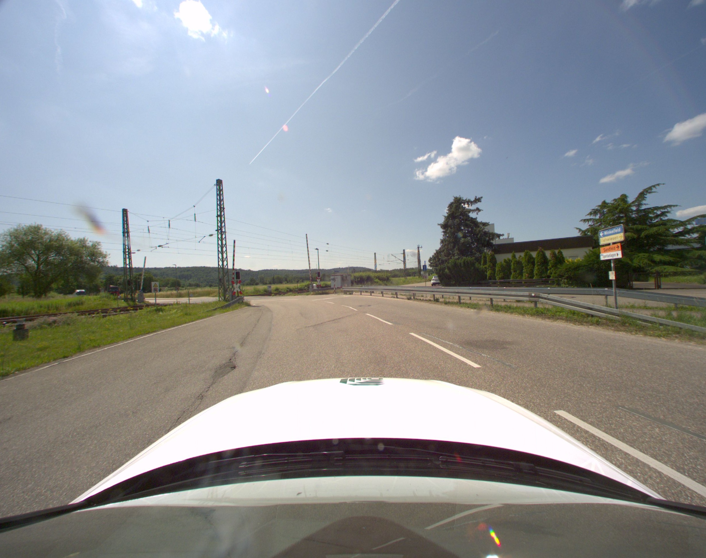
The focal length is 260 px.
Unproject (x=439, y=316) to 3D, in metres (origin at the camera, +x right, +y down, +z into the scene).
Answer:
(3.14, 1.47, 10.21)

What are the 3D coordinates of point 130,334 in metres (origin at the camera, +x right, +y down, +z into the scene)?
(-7.72, 1.92, 8.97)

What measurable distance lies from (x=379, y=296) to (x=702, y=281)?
79.1ft

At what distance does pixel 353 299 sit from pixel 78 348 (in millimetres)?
14330

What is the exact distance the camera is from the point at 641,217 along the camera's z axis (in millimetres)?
34055

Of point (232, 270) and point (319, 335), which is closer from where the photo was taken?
point (319, 335)

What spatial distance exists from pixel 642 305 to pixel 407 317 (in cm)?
880

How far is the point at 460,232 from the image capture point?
92.5 ft

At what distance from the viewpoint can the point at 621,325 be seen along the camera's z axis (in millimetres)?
6891

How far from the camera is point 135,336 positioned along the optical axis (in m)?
8.86

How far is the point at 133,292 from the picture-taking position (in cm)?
3162

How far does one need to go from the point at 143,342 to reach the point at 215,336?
200 cm

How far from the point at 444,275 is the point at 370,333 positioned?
71.8 ft

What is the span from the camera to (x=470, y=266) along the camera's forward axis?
957 inches

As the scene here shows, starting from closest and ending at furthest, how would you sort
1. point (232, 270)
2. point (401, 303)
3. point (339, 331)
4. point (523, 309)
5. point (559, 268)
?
point (339, 331), point (523, 309), point (401, 303), point (559, 268), point (232, 270)

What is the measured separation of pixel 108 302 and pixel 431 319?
36.0m

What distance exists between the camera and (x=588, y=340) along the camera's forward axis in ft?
19.7

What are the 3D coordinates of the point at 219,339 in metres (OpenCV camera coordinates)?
(-3.86, 1.71, 7.40)

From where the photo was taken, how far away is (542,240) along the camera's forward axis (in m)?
27.0

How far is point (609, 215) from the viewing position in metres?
32.6

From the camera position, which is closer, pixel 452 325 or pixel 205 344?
pixel 205 344

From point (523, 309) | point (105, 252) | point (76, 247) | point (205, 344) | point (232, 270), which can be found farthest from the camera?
point (105, 252)

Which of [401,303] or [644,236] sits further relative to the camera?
[644,236]
